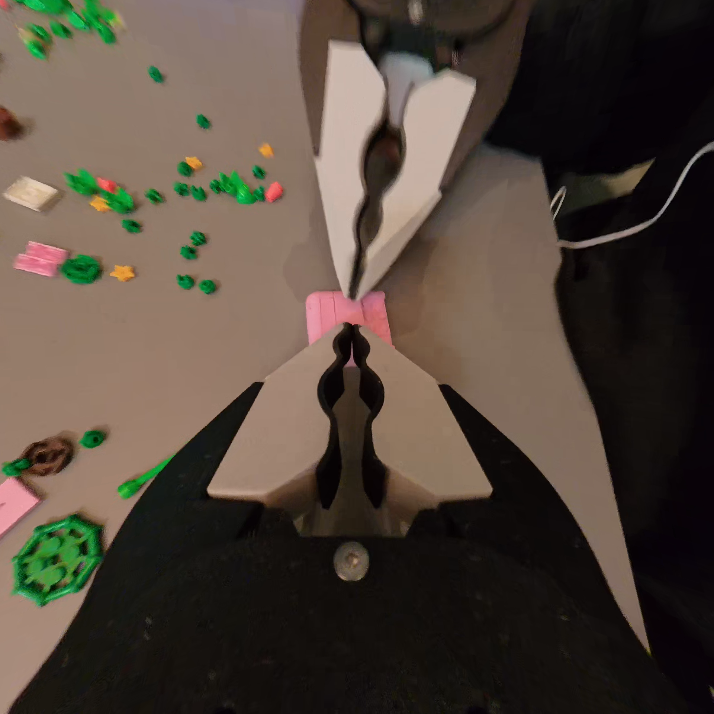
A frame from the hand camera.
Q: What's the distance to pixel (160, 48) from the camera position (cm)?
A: From the viewpoint of this photo, pixel (160, 48) is 23.1 cm away.
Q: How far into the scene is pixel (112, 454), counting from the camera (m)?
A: The distance between the lens and pixel (112, 454) is 0.135 m.
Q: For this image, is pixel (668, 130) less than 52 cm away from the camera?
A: Yes
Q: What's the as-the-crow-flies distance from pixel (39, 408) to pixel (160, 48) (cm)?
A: The direct distance between pixel (39, 408) and pixel (160, 48) works out to 27.9 cm.
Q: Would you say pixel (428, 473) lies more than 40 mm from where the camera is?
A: Yes
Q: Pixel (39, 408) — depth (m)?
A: Pixel (39, 408) lies at roughly 0.136 m from the camera.
